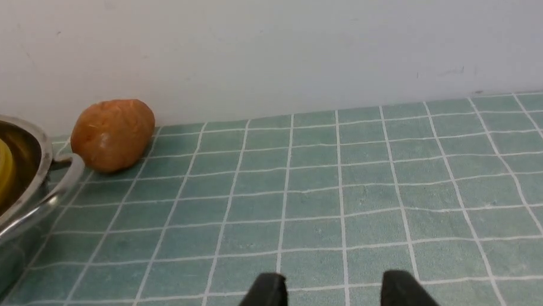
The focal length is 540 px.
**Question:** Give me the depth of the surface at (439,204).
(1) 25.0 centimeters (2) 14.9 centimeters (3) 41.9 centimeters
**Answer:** 3

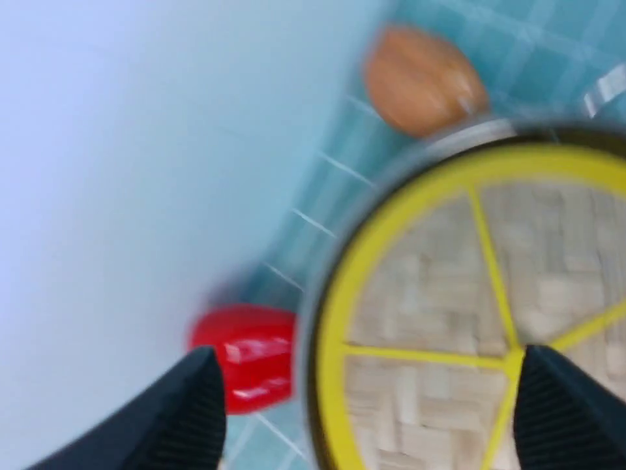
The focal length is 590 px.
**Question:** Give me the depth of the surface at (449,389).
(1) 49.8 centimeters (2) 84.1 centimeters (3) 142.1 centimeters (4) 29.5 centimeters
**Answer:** 4

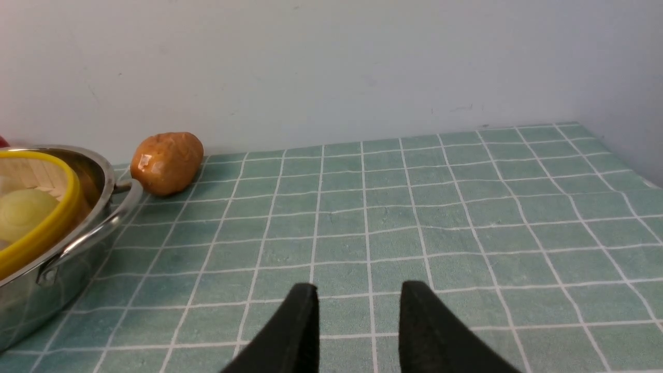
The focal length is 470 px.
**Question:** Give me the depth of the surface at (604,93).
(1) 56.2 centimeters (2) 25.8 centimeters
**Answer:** 1

